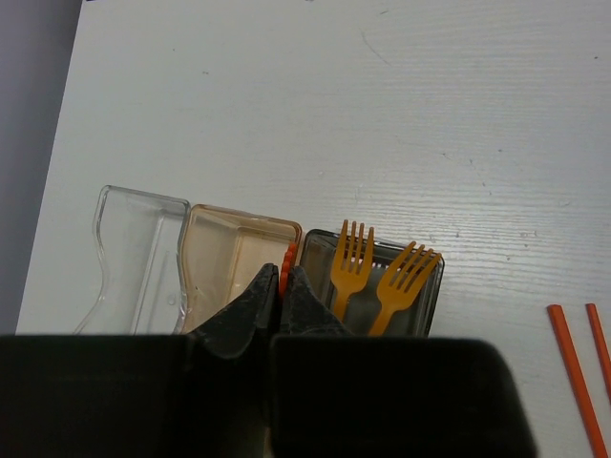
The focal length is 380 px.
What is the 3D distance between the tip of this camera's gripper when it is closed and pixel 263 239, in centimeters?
15.7

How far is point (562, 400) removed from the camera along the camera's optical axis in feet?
0.755

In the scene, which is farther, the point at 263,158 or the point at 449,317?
the point at 263,158

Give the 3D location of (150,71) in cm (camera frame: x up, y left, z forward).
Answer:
(15.9, 14.6, 36.6)

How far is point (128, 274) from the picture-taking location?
1.113ft

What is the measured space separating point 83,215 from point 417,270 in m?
0.321

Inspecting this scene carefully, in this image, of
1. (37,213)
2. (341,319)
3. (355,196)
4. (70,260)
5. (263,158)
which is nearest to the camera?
(341,319)

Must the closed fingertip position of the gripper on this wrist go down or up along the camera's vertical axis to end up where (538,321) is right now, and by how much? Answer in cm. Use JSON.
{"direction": "down", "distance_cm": 4.1}

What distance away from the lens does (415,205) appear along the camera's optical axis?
0.896 ft

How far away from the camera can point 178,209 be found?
33.2cm

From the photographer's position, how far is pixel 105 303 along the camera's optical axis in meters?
0.343

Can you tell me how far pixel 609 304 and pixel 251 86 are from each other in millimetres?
308

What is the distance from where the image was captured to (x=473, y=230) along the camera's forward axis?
0.851 ft

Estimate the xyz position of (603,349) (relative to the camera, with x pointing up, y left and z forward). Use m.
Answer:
(-0.071, -0.186, 0.226)

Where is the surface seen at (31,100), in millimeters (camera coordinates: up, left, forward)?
(142, 287, 397)

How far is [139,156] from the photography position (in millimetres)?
355

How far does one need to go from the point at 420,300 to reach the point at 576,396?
4.71 inches

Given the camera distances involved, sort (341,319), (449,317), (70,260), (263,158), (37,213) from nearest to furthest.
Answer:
(341,319) → (449,317) → (263,158) → (70,260) → (37,213)

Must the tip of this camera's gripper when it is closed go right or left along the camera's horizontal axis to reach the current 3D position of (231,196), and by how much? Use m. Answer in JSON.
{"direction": "left", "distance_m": 0.051}

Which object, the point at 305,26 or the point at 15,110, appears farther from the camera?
the point at 15,110

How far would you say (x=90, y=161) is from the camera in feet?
1.222

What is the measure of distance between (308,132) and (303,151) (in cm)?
1.7

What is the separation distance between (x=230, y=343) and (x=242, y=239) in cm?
24.0

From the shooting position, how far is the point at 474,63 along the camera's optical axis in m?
0.275

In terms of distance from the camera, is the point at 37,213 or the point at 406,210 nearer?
the point at 406,210

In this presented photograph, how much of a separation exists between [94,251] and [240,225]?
15.9cm

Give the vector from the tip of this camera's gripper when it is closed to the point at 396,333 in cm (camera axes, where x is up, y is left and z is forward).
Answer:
(-4.4, -6.5, 7.6)
